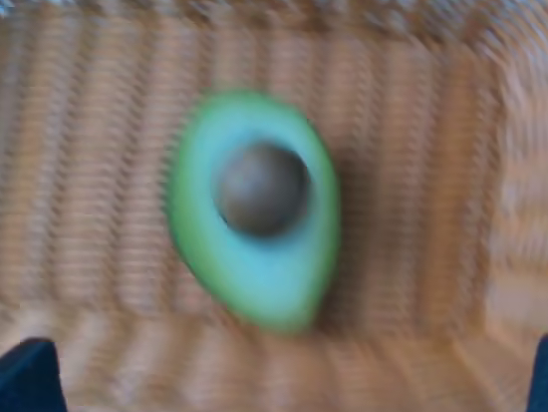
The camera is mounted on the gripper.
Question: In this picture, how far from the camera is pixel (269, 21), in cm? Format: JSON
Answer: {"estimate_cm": 26.1}

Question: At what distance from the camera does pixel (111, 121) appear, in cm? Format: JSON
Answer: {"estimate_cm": 26.0}

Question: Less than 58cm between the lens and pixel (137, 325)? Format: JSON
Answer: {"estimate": true}

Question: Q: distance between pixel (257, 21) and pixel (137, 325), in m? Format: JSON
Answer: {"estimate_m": 0.137}

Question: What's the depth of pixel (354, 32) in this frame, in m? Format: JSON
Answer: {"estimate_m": 0.263}

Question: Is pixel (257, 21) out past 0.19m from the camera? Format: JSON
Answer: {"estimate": true}

